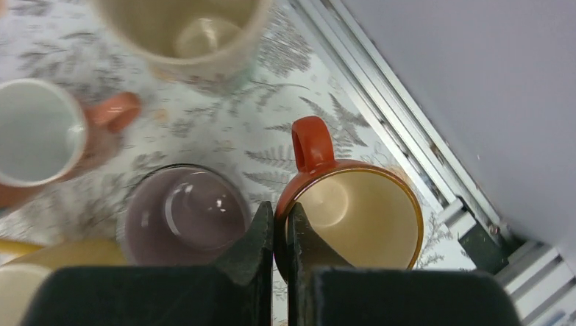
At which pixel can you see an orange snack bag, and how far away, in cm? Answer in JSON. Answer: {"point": null, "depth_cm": null}
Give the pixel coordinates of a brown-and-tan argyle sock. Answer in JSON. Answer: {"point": null}
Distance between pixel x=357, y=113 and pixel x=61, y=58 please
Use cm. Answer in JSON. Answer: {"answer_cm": 27.4}
